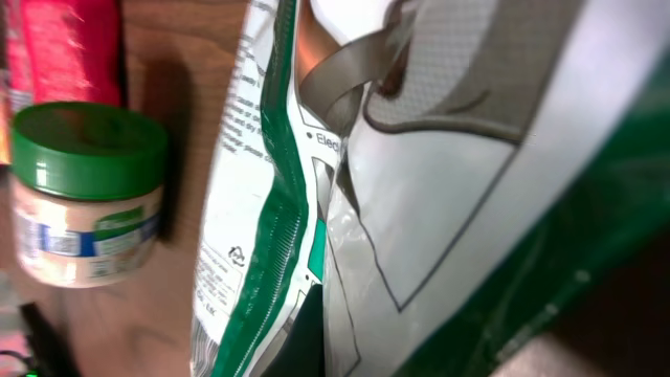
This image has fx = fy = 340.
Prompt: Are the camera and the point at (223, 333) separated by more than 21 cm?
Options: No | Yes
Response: No

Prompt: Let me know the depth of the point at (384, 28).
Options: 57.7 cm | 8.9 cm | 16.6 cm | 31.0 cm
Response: 8.9 cm

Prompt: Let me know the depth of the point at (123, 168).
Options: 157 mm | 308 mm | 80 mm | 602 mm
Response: 157 mm

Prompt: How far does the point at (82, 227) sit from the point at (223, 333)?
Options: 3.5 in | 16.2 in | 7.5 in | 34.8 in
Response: 3.5 in

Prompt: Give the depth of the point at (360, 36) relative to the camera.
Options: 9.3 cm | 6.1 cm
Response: 9.3 cm

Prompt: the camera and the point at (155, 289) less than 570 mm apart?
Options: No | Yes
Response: Yes

